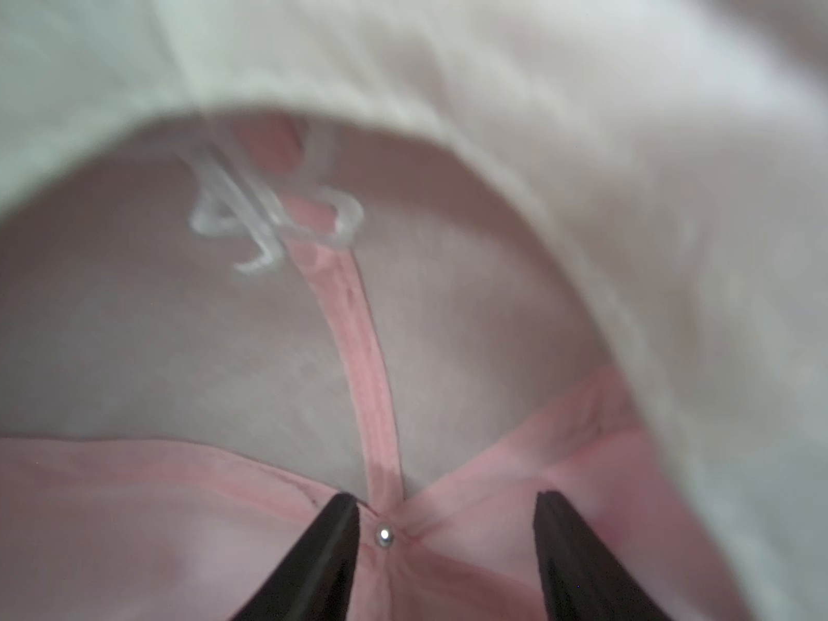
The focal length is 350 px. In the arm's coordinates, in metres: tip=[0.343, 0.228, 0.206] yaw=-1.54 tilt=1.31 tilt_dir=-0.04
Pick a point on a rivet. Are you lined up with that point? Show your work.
Rivet: pixel (384, 533)
Spot straight below the gripper: (416, 543)
Gap right in the picture ≈ -0.011 m
Gap up in the picture ≈ 0.002 m
Picture right, in the arm's axes = (cos(yaw), sin(yaw)) = (cos(-1.54), sin(-1.54)) = (0.031, -1.000)
Picture up, in the arm's axes = (-sin(yaw), cos(yaw)) = (1.000, 0.031)
Move = gap right × picture right + gap up × picture up = -0.011 × (0.031, -1.000) + 0.002 × (1.000, 0.031) = (0.002, 0.011) m
Goal = tip + move = (0.343, 0.228) + (0.002, 0.011) = (0.345, 0.239) m
Length of the move = √(0.002² + 0.011²) = 0.011 m
Lined up (within 0.02 m)? 0.011 < 0.02, so yes
